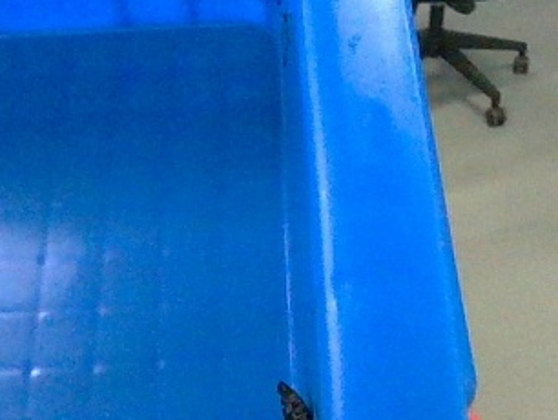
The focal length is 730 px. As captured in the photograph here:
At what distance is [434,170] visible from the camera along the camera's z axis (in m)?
0.091

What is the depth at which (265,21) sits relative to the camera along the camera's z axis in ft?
0.966

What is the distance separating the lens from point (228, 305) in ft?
0.814

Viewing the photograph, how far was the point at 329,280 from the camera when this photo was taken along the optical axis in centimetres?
8.3

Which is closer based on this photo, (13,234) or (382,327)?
(382,327)

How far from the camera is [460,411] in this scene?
0.248ft

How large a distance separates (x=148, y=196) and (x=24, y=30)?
9.5cm

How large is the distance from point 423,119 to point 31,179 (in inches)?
8.56

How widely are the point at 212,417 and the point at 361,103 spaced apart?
159 millimetres

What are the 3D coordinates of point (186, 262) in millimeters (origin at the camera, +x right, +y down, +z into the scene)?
(-32, 19, 258)

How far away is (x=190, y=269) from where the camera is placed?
25.6cm

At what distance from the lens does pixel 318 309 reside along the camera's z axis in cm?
8.3

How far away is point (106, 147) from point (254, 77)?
63mm

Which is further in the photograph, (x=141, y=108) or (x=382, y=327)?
(x=141, y=108)

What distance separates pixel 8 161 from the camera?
0.286 metres

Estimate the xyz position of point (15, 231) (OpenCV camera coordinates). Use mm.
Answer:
(-97, 8, 271)

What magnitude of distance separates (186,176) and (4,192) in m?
0.070

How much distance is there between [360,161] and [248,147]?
0.187 m

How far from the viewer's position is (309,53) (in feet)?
0.338

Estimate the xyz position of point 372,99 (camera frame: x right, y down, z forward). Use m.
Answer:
(0.012, -0.014, 0.097)

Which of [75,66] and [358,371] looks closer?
[358,371]
